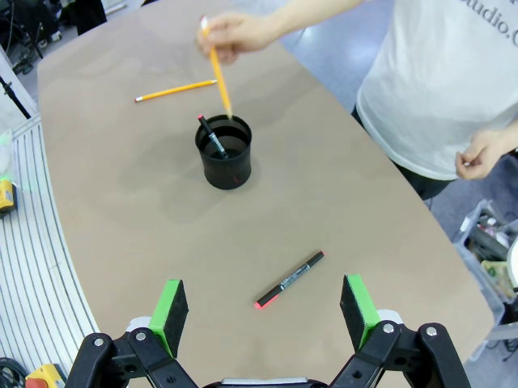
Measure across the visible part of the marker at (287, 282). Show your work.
Physical size ≈ 13.4 cm
Edges: (256, 308), (324, 253)
Size in the image = √((324 − 256)² + (308 − 253)²) = 87 px
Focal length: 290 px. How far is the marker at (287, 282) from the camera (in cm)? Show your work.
Depth = focal length × physical size ÷ size in the image = 290 × 13.4 ÷ 87 = 44.7 cm
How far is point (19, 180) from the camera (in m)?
0.633
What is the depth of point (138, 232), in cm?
45.8
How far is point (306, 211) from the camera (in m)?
0.482
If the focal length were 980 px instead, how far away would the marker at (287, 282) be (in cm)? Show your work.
Depth = focal length × physical size ÷ size in the image = 980 × 13.4 ÷ 87 = 150.9 cm
